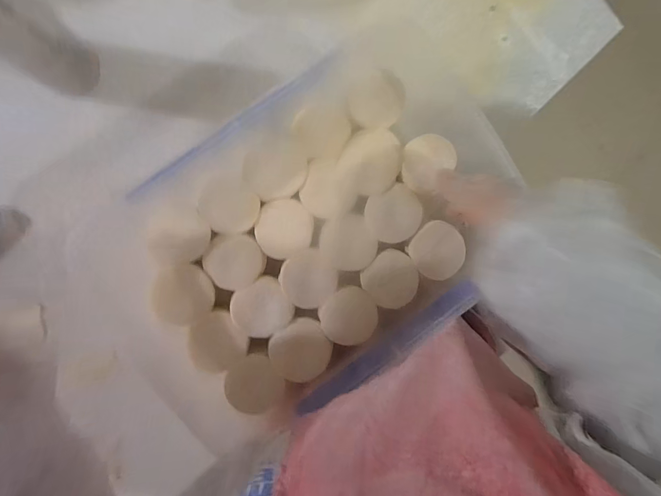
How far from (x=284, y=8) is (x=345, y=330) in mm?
432

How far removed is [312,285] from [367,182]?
13.6 cm

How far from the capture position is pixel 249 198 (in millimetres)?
425

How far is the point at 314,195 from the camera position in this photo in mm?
432

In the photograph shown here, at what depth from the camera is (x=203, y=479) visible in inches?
10.29

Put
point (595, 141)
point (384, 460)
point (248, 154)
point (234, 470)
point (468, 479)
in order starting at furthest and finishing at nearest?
point (595, 141)
point (248, 154)
point (234, 470)
point (384, 460)
point (468, 479)

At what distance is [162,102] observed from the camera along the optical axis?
0.489m

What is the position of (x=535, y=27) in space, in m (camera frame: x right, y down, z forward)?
(0.292, -0.315, 0.531)

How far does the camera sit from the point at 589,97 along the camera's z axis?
5.960 ft

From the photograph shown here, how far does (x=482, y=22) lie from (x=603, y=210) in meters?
0.371

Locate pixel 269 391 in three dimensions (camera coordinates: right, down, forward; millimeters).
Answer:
(-70, 165, 429)

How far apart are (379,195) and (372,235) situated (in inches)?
1.88

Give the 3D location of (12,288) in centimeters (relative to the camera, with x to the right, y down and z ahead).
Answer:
(-40.7, 5.2, 47.4)

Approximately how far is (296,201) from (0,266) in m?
0.393

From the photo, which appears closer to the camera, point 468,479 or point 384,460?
point 468,479

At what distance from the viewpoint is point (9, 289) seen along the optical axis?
47.4cm

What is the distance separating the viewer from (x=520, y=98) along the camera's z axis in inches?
20.58

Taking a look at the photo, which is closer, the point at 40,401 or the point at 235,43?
the point at 40,401

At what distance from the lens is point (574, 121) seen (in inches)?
74.82

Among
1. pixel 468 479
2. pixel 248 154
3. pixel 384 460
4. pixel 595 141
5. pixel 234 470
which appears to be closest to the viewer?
pixel 468 479

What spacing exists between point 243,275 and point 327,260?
100 mm

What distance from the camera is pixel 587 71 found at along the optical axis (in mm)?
1761

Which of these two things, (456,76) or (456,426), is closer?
(456,426)
